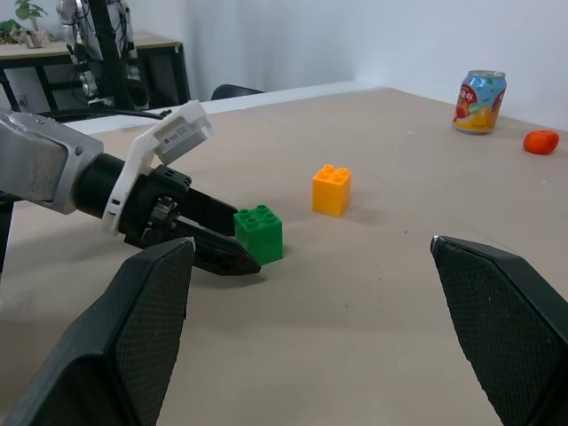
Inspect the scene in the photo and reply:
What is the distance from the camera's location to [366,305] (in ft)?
0.79

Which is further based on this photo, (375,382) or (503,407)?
(375,382)

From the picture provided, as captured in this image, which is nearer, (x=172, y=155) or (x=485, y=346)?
(x=485, y=346)

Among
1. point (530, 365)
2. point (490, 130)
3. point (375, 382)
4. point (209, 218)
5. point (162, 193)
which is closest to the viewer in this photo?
point (530, 365)

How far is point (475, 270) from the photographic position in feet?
0.26

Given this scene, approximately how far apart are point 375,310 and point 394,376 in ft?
0.17

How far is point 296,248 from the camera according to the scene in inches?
11.86

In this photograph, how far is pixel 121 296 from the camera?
6.5cm

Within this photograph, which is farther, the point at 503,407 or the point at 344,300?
the point at 344,300

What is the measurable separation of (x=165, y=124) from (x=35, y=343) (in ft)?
0.53

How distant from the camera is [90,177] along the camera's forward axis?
0.24 meters

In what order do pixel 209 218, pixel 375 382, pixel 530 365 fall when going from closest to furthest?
pixel 530 365, pixel 375 382, pixel 209 218

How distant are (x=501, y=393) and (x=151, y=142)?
8.56 inches

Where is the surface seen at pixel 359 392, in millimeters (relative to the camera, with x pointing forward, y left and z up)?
(187, -43, -96)

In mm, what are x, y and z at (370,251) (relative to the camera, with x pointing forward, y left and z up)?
(297, -77, -32)

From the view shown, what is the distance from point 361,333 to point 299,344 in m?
0.04

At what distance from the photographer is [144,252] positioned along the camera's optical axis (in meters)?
0.08

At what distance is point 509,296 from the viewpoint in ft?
0.22

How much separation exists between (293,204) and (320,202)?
3.4cm

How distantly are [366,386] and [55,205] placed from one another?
227 millimetres

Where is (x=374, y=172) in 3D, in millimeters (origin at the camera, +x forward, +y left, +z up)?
(432, -116, 49)

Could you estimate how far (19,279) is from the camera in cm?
27.5

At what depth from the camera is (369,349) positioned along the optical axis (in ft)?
0.69
